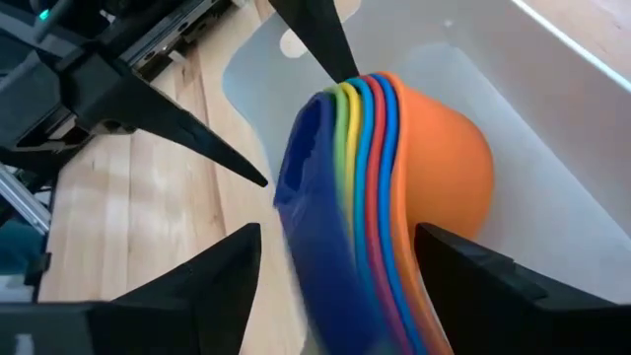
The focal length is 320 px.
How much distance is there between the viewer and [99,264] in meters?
0.314

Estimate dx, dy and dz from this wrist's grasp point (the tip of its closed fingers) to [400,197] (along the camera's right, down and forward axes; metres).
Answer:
(0.016, -0.013, -0.012)

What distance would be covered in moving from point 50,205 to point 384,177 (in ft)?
1.621

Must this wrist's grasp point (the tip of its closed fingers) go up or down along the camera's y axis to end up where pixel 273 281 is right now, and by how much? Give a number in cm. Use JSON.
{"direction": "down", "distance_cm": 4.5}

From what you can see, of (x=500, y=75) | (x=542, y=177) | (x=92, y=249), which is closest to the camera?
(x=542, y=177)

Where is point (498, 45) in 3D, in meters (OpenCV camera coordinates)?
(0.096, -0.069, 0.163)

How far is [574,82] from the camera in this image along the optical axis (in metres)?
0.131

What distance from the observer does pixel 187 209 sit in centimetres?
26.5

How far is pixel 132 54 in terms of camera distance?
14.1 cm

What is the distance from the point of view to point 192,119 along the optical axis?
0.502 ft

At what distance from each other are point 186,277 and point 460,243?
0.070 m

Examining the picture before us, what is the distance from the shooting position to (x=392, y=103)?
0.348 feet

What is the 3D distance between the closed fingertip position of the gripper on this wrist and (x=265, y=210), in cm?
11.9

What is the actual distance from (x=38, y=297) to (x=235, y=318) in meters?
0.422

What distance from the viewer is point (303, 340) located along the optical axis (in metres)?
0.179

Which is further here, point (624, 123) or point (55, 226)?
point (55, 226)

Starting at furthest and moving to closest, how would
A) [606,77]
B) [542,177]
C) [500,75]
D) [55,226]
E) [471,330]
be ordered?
[55,226], [500,75], [542,177], [606,77], [471,330]

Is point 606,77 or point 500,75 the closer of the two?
point 606,77

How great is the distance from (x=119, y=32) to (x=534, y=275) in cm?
16.9

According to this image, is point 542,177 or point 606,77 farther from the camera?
point 542,177

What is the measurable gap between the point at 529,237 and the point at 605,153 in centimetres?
4.4

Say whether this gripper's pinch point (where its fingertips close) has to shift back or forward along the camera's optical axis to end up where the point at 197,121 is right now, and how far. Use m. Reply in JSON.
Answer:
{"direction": "forward", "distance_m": 0.045}

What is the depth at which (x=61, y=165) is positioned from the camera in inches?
17.39

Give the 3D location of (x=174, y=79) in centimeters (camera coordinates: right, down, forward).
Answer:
(-14.7, -10.7, 33.8)

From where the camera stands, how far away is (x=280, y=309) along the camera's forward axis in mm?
192

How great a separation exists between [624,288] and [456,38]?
0.454ft

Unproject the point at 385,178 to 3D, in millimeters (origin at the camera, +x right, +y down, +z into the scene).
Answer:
(23, 0, 99)
